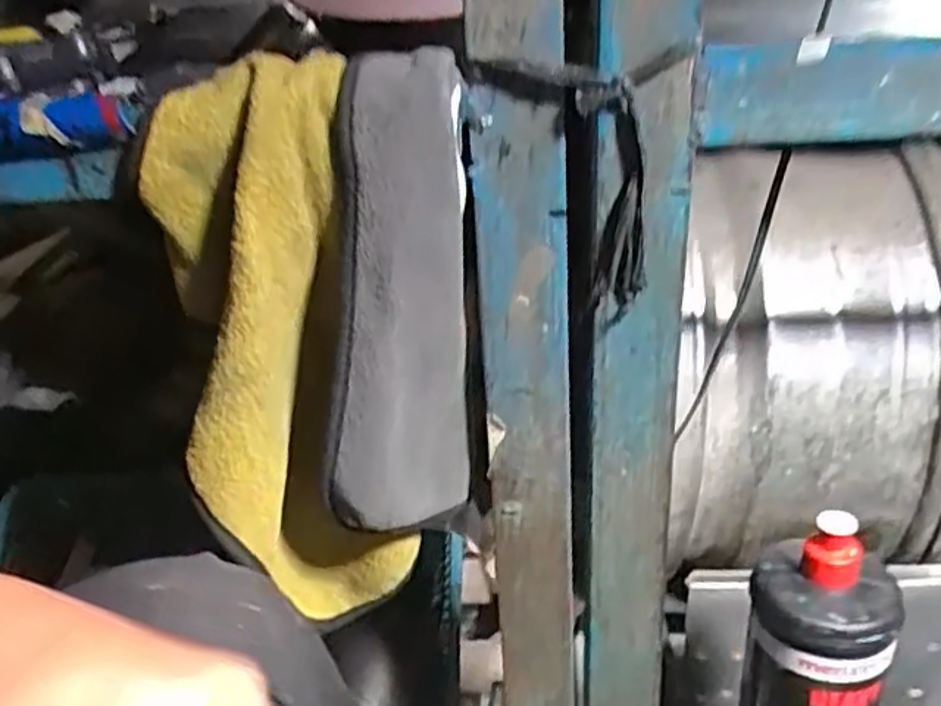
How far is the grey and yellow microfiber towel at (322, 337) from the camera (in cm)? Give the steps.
Edge pixels: (310, 52), (322, 623)
Physical size ≈ 30.2 cm
Size in pixels = √((322 − 310)² + (623 − 52)²) = 571 px
Focal length ≈ 830 px
Distance from the camera = focal length × physical size ÷ size in pixels = 830 × 30.2 ÷ 571 = 43.9 cm
